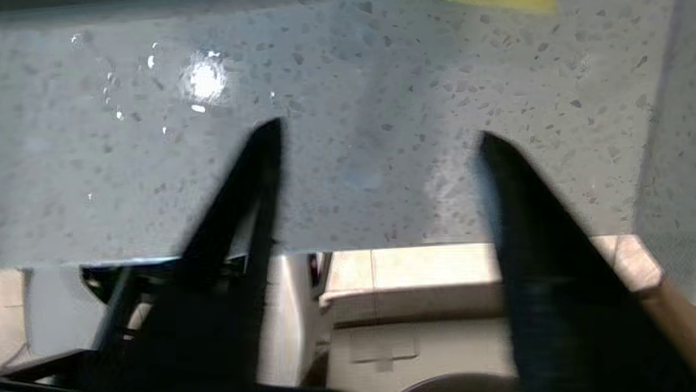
[request] Find the distance between pixel (37, 242) and the camera.
A) 9.8 centimeters
B) 19.3 centimeters
[reply] B) 19.3 centimeters
[request] Find the difference in distance from the camera, pixel (36, 245) versus pixel (330, 71).
A) 2.9 centimeters
B) 1.6 centimeters
[reply] A) 2.9 centimeters
[request] Camera distance of pixel (637, 125)?
A) 24.7 centimeters
B) 17.5 centimeters
[reply] B) 17.5 centimeters
[request] I want to know how far pixel (18, 198) is from the camera.
A) 29.3 centimeters
B) 46.9 centimeters
C) 11.5 centimeters
D) 18.4 centimeters
[reply] D) 18.4 centimeters
